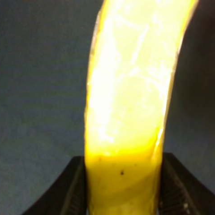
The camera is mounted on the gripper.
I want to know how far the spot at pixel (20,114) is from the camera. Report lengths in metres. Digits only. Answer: 0.315
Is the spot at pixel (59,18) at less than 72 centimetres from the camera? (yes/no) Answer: yes
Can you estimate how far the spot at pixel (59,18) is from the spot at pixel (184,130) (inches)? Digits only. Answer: 7.5
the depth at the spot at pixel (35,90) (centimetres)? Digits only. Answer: 31.5
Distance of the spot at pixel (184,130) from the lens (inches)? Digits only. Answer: 11.9
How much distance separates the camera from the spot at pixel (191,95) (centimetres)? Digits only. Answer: 30.4
